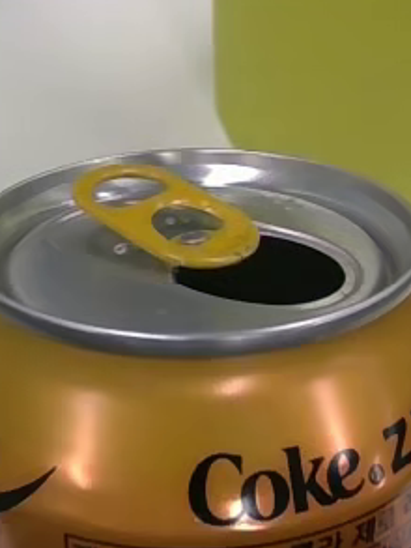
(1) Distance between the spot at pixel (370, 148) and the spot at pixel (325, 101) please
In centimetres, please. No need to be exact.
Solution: 3 cm
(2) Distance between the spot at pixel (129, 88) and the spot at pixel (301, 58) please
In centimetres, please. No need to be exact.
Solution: 13 cm
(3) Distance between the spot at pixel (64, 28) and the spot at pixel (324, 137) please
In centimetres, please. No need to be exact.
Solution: 18 cm
